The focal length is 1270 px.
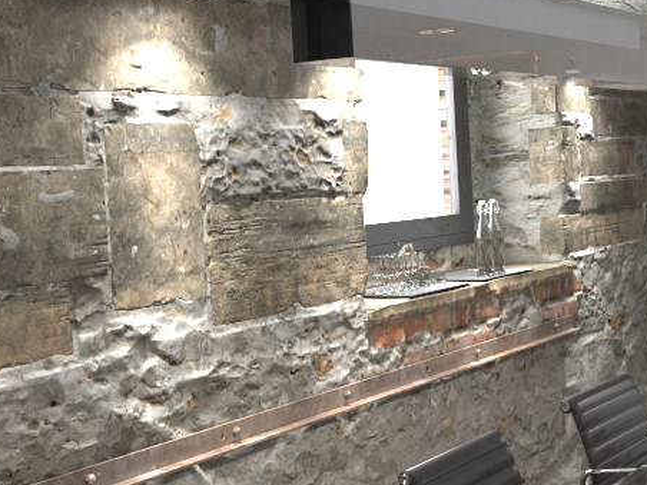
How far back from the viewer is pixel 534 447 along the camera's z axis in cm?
518

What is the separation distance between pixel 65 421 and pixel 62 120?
71 cm

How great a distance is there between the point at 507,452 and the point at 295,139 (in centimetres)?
117

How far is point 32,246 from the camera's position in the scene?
116 inches

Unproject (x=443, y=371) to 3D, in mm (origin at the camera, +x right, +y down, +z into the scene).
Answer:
(425, 456, 4508)

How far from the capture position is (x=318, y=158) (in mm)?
3919

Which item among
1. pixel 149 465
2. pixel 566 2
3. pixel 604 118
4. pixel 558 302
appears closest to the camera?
pixel 566 2

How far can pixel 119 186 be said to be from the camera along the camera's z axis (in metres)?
3.20

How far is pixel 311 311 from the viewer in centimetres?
389

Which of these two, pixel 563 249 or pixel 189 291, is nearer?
pixel 189 291

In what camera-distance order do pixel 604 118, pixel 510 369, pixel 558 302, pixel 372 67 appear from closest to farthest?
1. pixel 372 67
2. pixel 510 369
3. pixel 558 302
4. pixel 604 118

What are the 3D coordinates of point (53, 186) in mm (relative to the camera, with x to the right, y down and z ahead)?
(-630, -132, 3010)

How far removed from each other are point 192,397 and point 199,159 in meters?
0.64

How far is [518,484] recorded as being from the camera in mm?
3217

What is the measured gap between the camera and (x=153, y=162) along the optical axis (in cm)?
331

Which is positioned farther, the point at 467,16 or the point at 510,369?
the point at 510,369

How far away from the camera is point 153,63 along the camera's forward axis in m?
3.31

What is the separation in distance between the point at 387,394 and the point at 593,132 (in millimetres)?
2180

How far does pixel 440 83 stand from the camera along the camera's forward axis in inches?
213

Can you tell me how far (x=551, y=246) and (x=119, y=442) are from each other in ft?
9.35

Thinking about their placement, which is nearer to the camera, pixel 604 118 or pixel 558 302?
pixel 558 302

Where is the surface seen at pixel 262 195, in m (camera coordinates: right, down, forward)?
(-0.18, -0.14, 3.69)

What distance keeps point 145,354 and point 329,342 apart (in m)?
0.84
